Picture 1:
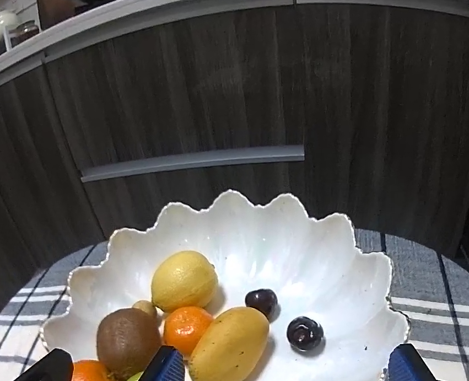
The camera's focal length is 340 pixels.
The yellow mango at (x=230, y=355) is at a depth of 21.4 centimetres.
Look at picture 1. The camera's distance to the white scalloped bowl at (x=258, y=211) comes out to 34.0 centimetres.
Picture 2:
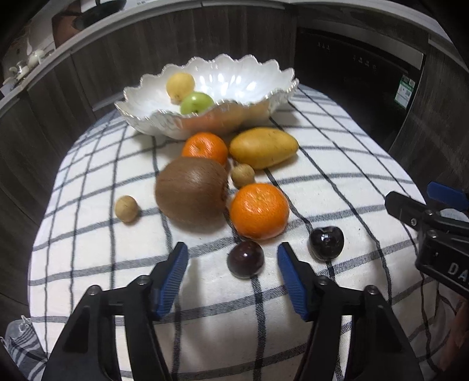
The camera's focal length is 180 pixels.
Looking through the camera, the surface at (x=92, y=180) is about 20.1 centimetres away.
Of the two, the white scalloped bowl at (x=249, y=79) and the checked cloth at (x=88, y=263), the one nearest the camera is the checked cloth.
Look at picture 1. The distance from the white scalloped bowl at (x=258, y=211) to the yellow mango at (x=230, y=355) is 15.8 centimetres.
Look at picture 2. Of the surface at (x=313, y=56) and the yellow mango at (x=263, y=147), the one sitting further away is the surface at (x=313, y=56).
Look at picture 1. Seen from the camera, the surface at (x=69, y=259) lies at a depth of 43.1 centimetres.
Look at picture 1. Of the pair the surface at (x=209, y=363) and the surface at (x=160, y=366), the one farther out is the surface at (x=209, y=363).
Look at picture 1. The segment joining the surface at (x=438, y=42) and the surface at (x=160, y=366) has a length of 71.8 centimetres.
